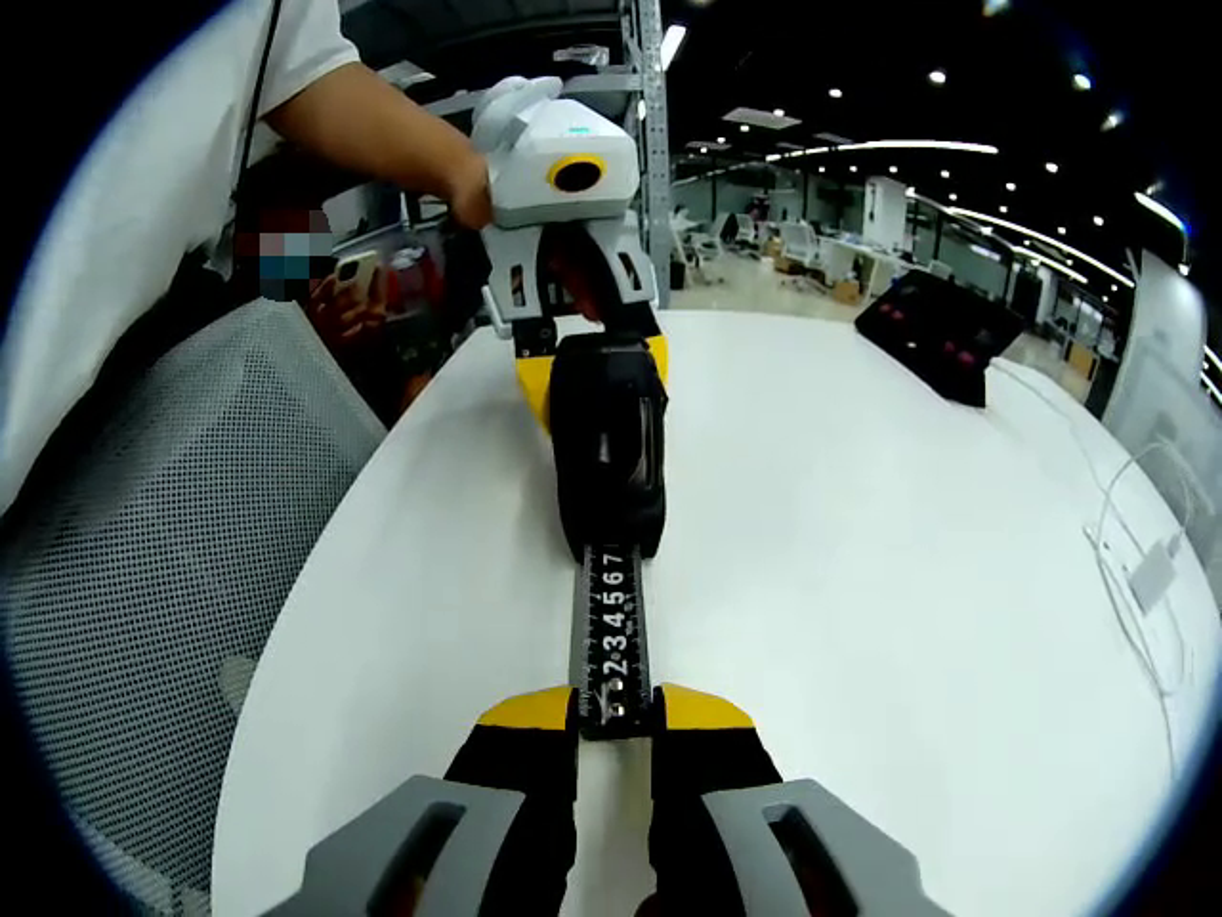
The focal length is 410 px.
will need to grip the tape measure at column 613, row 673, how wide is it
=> 2.3 cm
